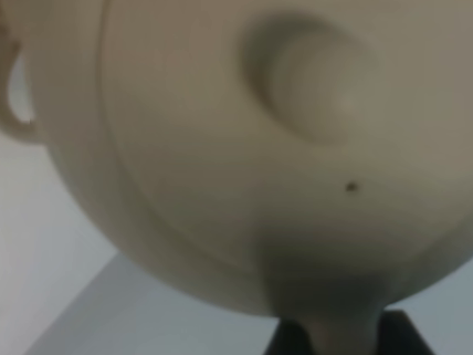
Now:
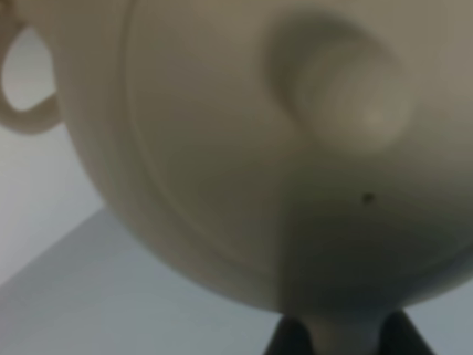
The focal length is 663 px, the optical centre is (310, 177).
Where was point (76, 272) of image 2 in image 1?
[122, 301]
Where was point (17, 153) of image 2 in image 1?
[39, 184]
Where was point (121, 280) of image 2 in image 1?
[164, 301]
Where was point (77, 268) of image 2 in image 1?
[122, 296]
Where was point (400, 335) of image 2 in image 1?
on the gripper
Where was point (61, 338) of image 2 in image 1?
out of view
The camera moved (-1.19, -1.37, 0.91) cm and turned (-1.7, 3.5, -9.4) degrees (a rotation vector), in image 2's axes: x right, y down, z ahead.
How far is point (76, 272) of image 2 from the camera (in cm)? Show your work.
Same point in image 1: (122, 301)
Lens distortion: small
With the camera's turn undone = (122, 301) rotated by (1.7, -3.5, 9.4) degrees = (62, 247)
Parallax in y = 247 - 272 = -25 px
Pixels from centre = 247 - 177 = 70 px
Depth = (focal length * move down - pixels from centre * move ahead) / parallax = (663 * (-1.37) - 70 * 0.91) / (-25) = (-908.31 - 63.7) / (-25) = -972.01 / (-25) = 38.9 cm
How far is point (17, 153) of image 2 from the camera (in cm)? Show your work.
Same point in image 1: (39, 184)
Lens distortion: small
With the camera's turn undone = (39, 184) rotated by (1.7, -3.5, 9.4) degrees = (-5, 115)
Parallax in y = 115 - 153 = -38 px
Pixels from centre = 115 - 177 = -62 px
Depth = (focal length * move down - pixels from centre * move ahead) / parallax = (663 * (-1.37) - (-62) * 0.91) / (-38) = (-908.31 - (-56.42)) / (-38) = -851.89 / (-38) = 22.4 cm
